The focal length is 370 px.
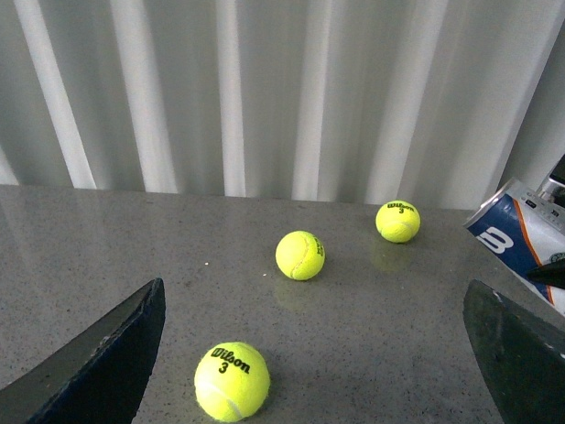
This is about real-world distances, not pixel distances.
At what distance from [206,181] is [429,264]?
0.436 meters

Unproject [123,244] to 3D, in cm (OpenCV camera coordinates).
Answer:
(-24.5, 4.9, 55.7)

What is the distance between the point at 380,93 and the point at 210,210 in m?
0.358

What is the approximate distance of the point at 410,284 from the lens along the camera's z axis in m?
0.520

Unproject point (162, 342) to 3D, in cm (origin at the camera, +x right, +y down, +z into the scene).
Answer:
(-13.4, 14.6, 40.4)

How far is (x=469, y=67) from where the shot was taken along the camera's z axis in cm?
59.8

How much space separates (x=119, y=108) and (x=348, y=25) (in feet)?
1.352

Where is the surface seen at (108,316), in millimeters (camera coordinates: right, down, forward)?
(-39, 23, 81)

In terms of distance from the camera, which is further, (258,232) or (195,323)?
(258,232)

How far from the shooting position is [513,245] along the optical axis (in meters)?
0.297

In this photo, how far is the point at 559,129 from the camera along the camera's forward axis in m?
0.629

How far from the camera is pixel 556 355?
71mm

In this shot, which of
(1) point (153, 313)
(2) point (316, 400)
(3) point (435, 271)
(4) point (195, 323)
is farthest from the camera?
(3) point (435, 271)

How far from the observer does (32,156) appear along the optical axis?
0.701 m

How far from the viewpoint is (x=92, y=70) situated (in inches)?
23.89

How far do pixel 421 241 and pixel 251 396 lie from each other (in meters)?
0.418

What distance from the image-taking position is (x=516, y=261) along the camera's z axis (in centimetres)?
29.9

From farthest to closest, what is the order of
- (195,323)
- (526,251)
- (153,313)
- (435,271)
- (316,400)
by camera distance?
(435,271) > (195,323) > (316,400) > (526,251) > (153,313)

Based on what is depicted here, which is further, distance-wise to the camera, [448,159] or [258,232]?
[448,159]

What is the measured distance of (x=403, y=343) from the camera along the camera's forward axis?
425mm

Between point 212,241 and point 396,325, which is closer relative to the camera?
point 396,325

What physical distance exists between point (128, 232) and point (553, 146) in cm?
74.2

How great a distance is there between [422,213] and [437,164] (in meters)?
0.098
